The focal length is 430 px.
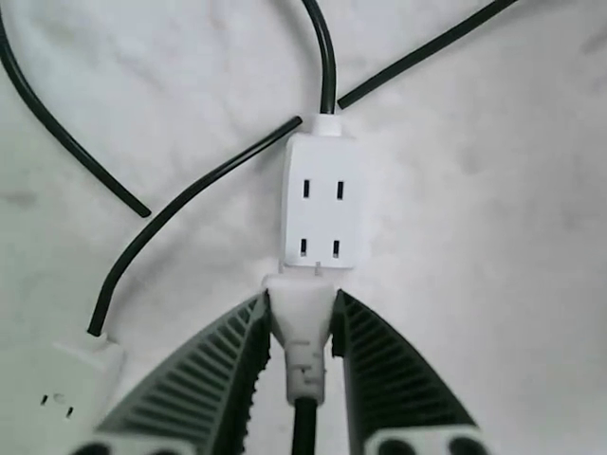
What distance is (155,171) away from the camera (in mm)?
172

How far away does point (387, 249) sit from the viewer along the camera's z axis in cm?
17.8

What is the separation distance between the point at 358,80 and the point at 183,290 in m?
0.115

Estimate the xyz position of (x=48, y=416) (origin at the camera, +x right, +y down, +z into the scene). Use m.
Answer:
(-0.118, 0.092, 0.205)

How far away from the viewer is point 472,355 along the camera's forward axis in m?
0.200

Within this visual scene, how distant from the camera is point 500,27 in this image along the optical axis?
14.5 centimetres

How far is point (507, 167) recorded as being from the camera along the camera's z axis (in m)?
0.165

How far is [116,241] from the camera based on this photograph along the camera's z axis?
0.615ft

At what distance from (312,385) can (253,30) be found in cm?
11.9

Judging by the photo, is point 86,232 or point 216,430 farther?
point 86,232

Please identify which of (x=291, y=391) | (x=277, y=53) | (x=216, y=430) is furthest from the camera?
(x=277, y=53)

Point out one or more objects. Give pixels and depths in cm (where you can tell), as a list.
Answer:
- white outlet block (322, 202): 16.1 cm
- white plug (301, 335)

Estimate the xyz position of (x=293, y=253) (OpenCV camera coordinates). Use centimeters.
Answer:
(-0.1, 1.2, 16.7)

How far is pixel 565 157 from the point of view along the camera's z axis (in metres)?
0.164

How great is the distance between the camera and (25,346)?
20.7cm

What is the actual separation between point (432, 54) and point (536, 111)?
43 millimetres

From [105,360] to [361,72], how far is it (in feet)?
0.549

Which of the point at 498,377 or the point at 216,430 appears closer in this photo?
the point at 216,430
